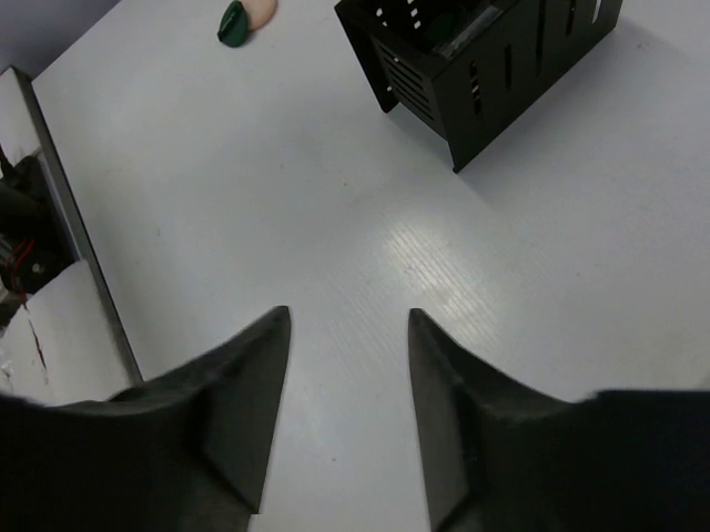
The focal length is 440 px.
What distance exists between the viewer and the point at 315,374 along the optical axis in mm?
377

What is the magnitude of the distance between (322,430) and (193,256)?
8.90 inches

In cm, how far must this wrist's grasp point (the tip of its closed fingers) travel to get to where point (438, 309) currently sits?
22.0

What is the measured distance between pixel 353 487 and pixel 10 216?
492 millimetres

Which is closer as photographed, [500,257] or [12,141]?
[500,257]

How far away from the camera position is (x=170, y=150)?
51.2 centimetres

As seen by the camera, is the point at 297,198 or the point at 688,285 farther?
the point at 297,198

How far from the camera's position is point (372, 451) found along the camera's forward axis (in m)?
0.343

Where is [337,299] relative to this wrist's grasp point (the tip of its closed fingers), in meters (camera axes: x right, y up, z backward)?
(-0.018, -0.014, -0.240)

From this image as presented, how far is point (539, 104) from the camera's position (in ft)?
1.243

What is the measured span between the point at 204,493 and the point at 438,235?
12.64 inches

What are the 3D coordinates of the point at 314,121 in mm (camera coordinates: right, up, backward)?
(-52, 148, -454)

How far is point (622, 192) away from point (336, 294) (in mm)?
248

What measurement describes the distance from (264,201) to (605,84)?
0.329 m

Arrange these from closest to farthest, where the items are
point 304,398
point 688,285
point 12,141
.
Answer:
point 688,285 → point 304,398 → point 12,141

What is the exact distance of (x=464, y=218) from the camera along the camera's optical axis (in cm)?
37.2

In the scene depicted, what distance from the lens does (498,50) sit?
290mm

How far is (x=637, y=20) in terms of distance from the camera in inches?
14.64

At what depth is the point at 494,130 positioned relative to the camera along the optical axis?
0.369 m

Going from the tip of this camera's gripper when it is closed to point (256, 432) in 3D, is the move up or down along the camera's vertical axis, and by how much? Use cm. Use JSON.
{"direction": "down", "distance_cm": 2.3}

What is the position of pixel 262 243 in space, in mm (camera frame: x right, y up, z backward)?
(-101, 19, -432)

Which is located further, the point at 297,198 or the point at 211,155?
the point at 211,155

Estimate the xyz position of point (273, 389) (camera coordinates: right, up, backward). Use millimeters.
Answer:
(-26, -36, -125)

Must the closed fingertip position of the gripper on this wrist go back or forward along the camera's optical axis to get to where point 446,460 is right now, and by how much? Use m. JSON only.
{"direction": "back", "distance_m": 0.070}

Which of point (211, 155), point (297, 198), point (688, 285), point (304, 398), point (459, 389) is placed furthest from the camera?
point (211, 155)

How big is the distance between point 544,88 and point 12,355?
0.630m

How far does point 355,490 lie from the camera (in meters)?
0.339
